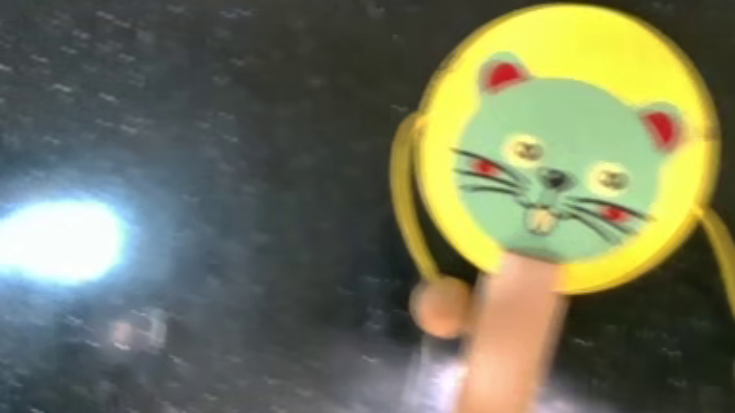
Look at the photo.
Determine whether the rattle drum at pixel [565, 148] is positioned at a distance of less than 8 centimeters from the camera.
No
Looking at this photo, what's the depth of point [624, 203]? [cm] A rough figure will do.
10 centimeters
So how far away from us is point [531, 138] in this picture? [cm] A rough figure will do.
10 centimeters
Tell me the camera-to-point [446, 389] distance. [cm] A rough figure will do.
13 centimeters
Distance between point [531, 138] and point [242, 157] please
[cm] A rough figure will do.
6 centimeters
